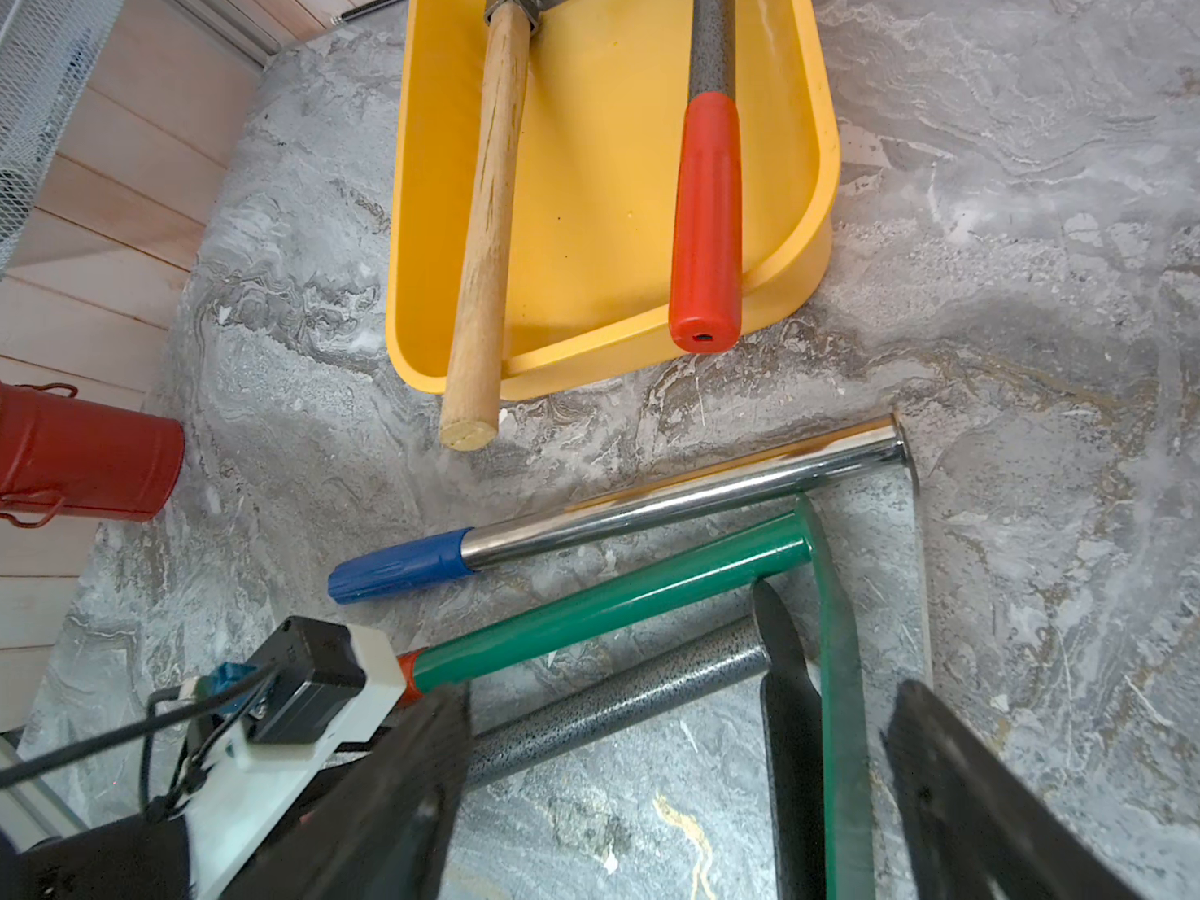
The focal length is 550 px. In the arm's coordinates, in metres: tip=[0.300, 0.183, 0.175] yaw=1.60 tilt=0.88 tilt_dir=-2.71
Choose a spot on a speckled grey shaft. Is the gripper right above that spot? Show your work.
Speckled grey shaft: at (720, 27)
Where the gripper would land: (840, 651)
Gap right in the image ≈ -0.021 m
Gap up in the image ≈ 0.250 m
Image right, in the arm's axes = (cos(yaw), sin(yaw)) = (cos(1.60), sin(1.60)) = (-0.029, 1.000)
Image up, in the arm's axes = (-sin(yaw), cos(yaw)) = (-1.000, -0.029)
Move = gap right × image right + gap up × image up = -0.021 × (-0.029, 1.000) + 0.250 × (-1.000, -0.029) = (-0.249, -0.028) m
Target = tip + move = (0.300, 0.183) + (-0.249, -0.028) = (0.051, 0.155) m
Length of the move = √((-0.249)² + (-0.028)²) = 0.251 m
Lined up (within 0.02 m)? 0.251 ≥ 0.02, so no
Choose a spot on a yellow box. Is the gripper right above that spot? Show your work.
Yellow box: at (611, 43)
Where the gripper would land: (840, 651)
Gap right in the image ≈ -0.126 m
Gap up in the image ≈ 0.362 m
Image right, in the arm's axes = (cos(yaw), sin(yaw)) = (cos(1.60), sin(1.60)) = (-0.029, 1.000)
Image up, in the arm's axes = (-sin(yaw), cos(yaw)) = (-1.000, -0.029)
Move = gap right × image right + gap up × image up = -0.126 × (-0.029, 1.000) + 0.362 × (-1.000, -0.029) = (-0.358, -0.136) m
Target = tip + move = (0.300, 0.183) + (-0.358, -0.136) = (-0.058, 0.047) m
Length of the move = √((-0.358)² + (-0.136)²) = 0.383 m
Lined up (within 0.02 m)? 0.383 ≥ 0.02, so no
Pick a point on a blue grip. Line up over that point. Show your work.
Blue grip: at (411, 565)
Where the gripper would land: (840, 651)
Gap right in the image ≈ -0.238 m
Gap up in the image ≈ 0.034 m
Image right, in the arm's axes = (cos(yaw), sin(yaw)) = (cos(1.60), sin(1.60)) = (-0.029, 1.000)
Image up, in the arm's axes = (-sin(yaw), cos(yaw)) = (-1.000, -0.029)
Move = gap right × image right + gap up × image up = -0.238 × (-0.029, 1.000) + 0.034 × (-1.000, -0.029) = (-0.027, -0.239) m
Target = tip + move = (0.300, 0.183) + (-0.027, -0.239) = (0.273, -0.056) m
Length of the move = √((-0.027)² + (-0.239)²) = 0.241 m
Lined up before moving (within 0.02 m)? 0.241 ≥ 0.02, so no
